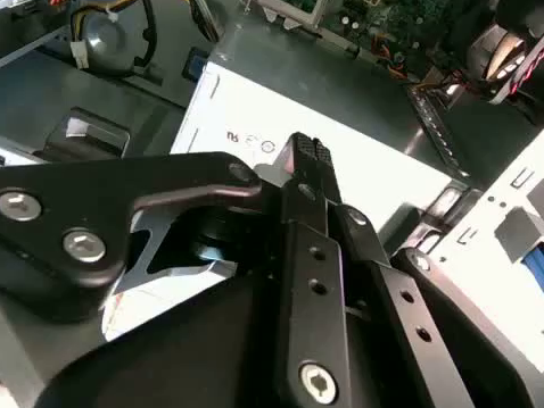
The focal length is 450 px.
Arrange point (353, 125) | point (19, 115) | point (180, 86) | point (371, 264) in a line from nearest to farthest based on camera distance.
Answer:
point (371, 264) < point (353, 125) < point (19, 115) < point (180, 86)

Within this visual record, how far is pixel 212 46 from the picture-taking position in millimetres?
333

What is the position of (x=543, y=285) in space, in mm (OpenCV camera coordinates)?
(221, 67, 361)

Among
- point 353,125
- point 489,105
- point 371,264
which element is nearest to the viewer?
point 371,264

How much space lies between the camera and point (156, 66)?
0.346m

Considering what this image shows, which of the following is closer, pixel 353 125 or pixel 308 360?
pixel 308 360

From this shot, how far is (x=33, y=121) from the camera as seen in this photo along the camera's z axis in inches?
10.66

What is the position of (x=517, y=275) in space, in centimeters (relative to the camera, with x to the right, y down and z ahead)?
(25.4, 7.4, 46.0)

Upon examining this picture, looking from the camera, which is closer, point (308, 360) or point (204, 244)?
point (308, 360)

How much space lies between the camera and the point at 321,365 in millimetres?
66

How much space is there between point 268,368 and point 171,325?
0.057 feet

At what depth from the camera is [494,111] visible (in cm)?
24.3

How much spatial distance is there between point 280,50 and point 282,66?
2.5 centimetres

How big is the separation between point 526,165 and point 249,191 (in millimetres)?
145

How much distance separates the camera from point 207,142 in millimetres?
213

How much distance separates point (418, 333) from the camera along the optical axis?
8.4 cm

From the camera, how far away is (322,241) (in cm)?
9.7

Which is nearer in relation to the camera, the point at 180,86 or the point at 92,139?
the point at 92,139

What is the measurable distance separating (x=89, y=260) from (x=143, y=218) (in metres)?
0.021

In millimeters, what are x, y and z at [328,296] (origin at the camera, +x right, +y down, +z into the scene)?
(10, 17, 82)

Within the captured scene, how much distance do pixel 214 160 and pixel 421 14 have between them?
253mm

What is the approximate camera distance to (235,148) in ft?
0.704
